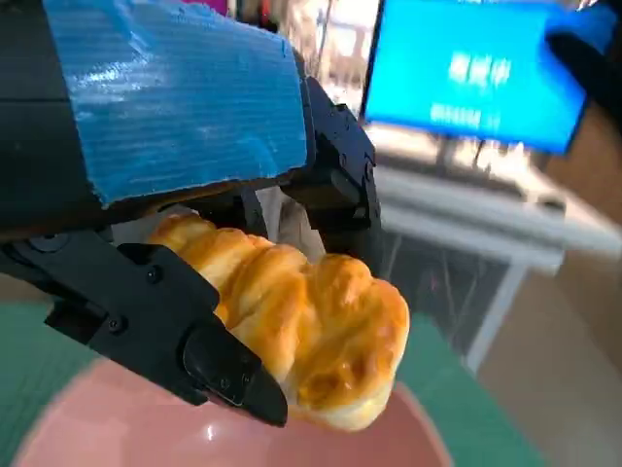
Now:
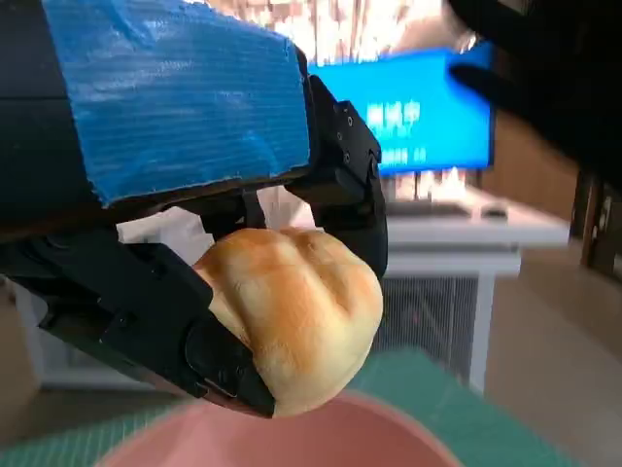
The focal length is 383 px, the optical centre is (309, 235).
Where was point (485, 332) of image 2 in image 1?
[498, 317]
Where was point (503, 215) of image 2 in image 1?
[561, 208]
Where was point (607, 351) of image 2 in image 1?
[614, 369]
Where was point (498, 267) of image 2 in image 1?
[533, 260]
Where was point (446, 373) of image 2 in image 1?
[451, 351]
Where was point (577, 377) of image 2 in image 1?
[574, 384]
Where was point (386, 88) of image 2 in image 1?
[480, 37]
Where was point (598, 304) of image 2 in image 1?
out of view
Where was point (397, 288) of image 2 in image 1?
[424, 251]
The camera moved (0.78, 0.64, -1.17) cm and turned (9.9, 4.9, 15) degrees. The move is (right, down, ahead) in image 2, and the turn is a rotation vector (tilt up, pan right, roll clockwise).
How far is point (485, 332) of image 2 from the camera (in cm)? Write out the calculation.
In image 1: (498, 317)
Lens distortion: small
With the camera's turn undone = (498, 317) rotated by (-9.9, -4.9, -15) degrees = (489, 335)
Parallax in x = 489 - 485 = 4 px, too small to triangulate
Depth: about 129.0 cm
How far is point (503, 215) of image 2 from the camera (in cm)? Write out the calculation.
In image 1: (561, 208)
Lens distortion: small
With the camera's turn undone = (561, 208) rotated by (-9.9, -4.9, -15) degrees = (508, 217)
Parallax in x = 508 - 503 = 5 px, too small to triangulate
Depth: about 101.7 cm
